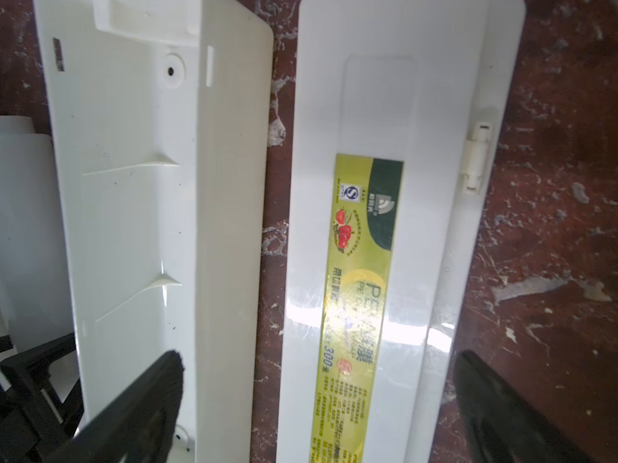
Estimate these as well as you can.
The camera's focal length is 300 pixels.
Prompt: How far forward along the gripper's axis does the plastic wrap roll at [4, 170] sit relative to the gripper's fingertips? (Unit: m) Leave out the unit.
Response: 0.122

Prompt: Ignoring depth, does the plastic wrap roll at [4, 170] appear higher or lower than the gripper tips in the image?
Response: higher

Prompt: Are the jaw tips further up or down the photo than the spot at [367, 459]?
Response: up

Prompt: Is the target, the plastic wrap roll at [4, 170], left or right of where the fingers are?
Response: left

